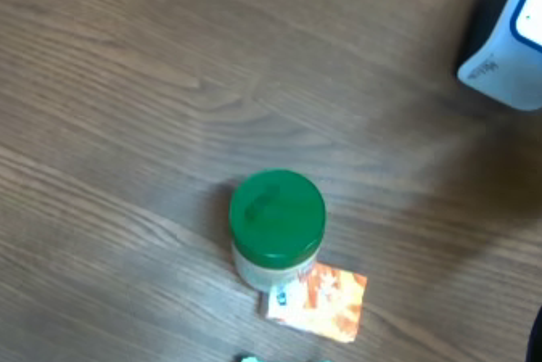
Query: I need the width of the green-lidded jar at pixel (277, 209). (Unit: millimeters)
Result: 61 millimeters
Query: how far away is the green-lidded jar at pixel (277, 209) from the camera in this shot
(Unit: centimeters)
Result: 35.4 centimeters
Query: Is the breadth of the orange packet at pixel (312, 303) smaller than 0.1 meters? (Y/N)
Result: Y
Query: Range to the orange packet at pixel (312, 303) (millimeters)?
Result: 405 millimeters
